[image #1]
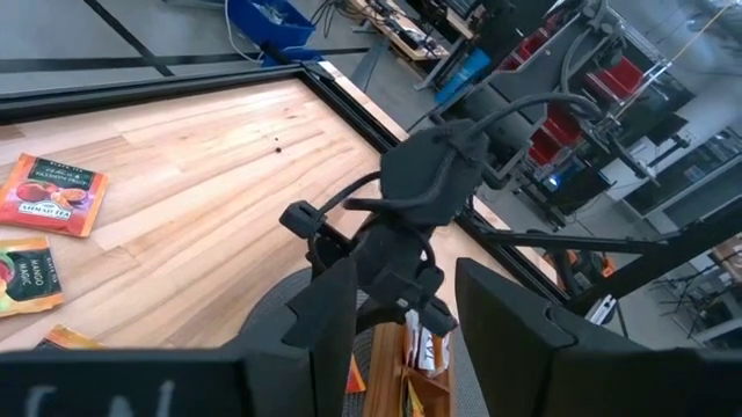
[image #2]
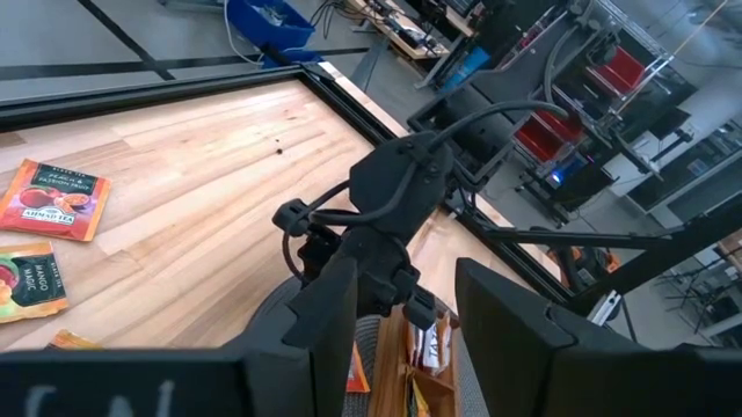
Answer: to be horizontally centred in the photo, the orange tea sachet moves right.
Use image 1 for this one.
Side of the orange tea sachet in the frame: left.
